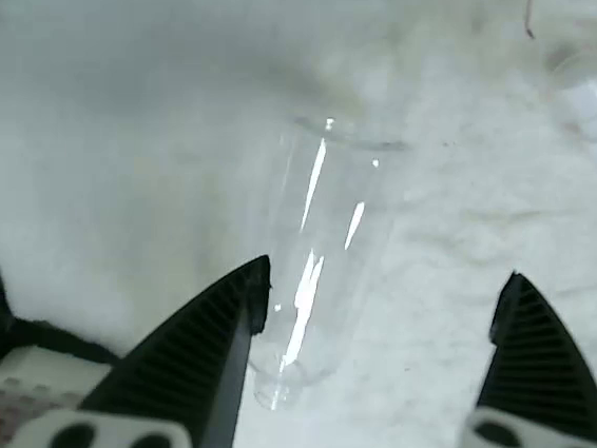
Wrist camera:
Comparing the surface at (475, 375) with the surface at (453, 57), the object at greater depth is the surface at (475, 375).
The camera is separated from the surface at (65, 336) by 203 mm.
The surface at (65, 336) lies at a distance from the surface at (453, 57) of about 189 mm.
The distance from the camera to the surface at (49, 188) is 179 mm.
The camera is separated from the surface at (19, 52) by 161 mm.
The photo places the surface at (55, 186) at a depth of 179 mm.
